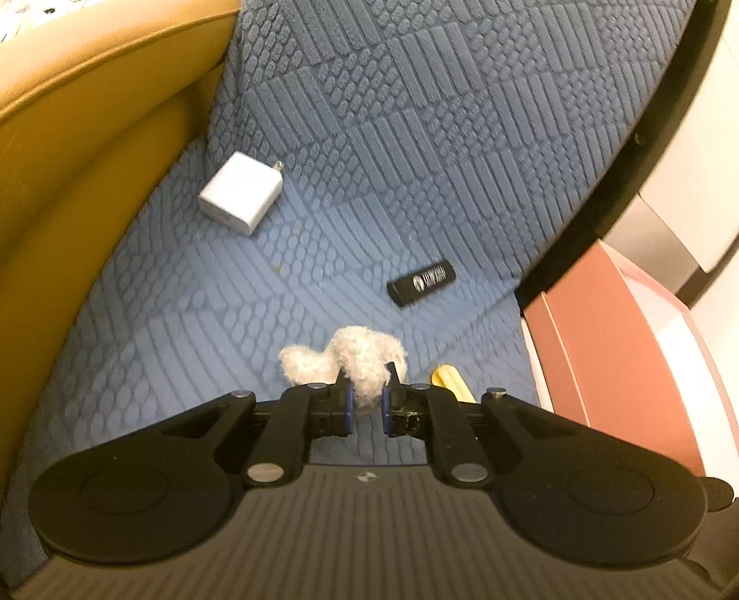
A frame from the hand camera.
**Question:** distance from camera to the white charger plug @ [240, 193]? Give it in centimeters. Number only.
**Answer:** 25.9

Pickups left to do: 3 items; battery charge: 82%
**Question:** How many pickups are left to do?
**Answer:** There are 3 items left to pick up.

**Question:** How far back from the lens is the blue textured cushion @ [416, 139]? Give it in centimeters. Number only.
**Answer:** 28.4

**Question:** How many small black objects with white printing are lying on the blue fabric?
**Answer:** One

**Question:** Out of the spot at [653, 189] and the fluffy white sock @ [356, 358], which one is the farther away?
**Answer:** spot at [653, 189]

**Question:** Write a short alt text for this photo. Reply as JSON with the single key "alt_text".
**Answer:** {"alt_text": "A black gripper at a fluffy white item on a blue textured surface, with a few small objects nearby"}

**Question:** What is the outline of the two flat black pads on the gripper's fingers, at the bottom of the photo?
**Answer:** Rounded

